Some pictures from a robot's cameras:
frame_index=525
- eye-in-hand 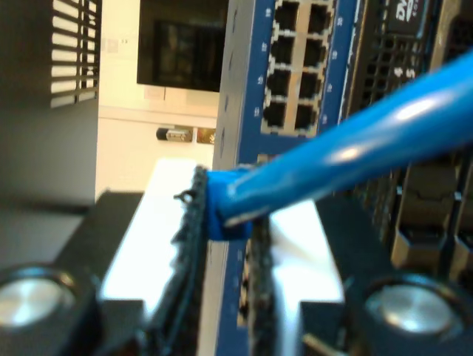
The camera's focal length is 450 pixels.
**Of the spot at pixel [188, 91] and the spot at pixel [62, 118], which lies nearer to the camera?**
The spot at pixel [62, 118]

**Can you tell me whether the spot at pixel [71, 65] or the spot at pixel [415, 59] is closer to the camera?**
The spot at pixel [415, 59]

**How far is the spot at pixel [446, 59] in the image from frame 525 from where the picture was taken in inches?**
About 7.1 inches

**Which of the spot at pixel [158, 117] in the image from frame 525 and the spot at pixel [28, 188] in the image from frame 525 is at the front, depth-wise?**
The spot at pixel [28, 188] in the image from frame 525

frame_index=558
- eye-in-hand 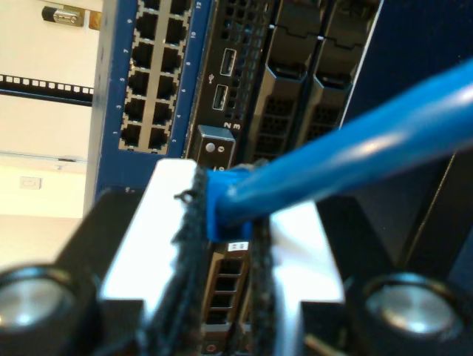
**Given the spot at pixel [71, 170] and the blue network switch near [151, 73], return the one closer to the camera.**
The blue network switch near [151, 73]

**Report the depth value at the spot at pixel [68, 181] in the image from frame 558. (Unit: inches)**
About 117.8 inches

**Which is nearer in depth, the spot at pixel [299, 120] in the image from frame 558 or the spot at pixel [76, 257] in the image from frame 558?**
The spot at pixel [76, 257] in the image from frame 558

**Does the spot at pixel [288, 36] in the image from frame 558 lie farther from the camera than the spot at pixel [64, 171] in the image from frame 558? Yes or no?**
No

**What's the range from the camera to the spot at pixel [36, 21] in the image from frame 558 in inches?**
About 96.0 inches

